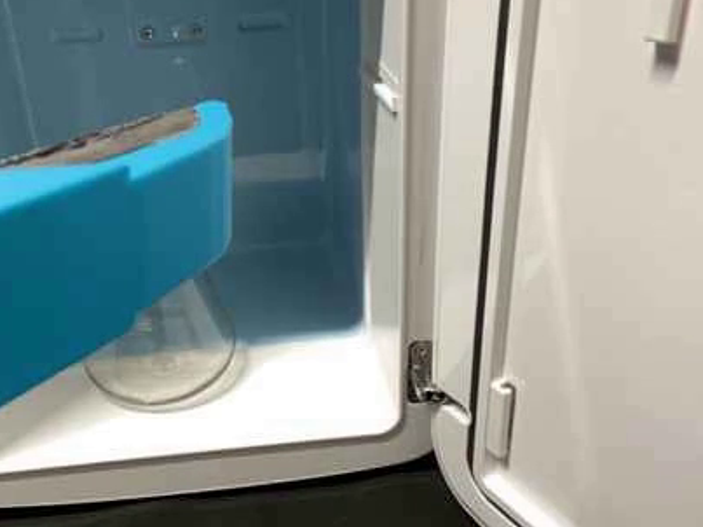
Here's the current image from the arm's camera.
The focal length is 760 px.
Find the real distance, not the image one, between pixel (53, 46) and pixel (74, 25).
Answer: approx. 2 cm
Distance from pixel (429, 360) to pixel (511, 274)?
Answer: approx. 8 cm
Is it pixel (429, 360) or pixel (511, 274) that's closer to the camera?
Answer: pixel (511, 274)
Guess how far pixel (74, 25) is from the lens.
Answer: approx. 44 cm
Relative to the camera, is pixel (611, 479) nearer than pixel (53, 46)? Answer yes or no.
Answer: yes
